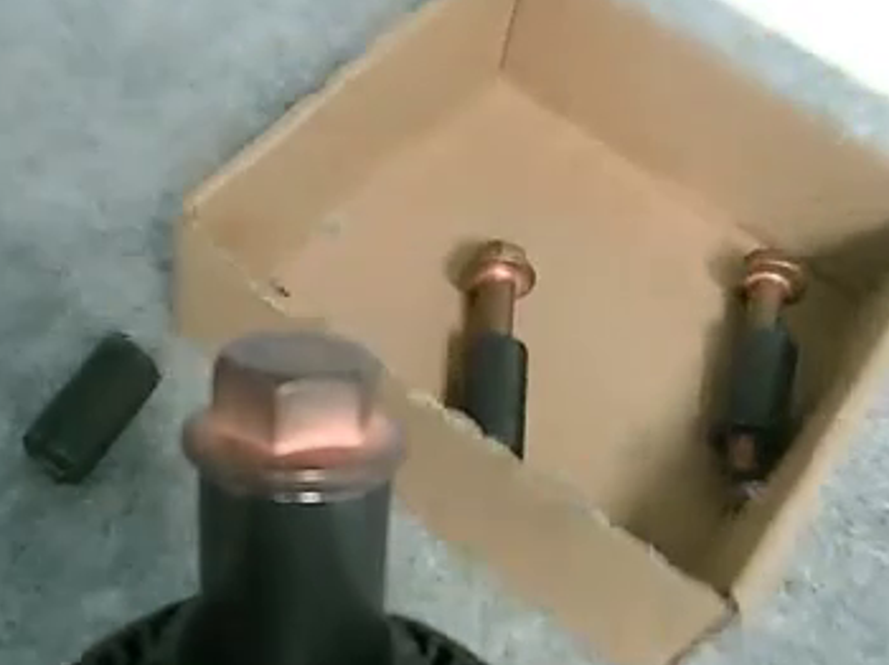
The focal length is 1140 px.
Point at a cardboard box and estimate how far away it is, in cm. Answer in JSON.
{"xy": [532, 112], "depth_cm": 36.7}
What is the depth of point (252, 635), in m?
0.107
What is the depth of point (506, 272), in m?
0.310
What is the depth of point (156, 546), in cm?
27.1
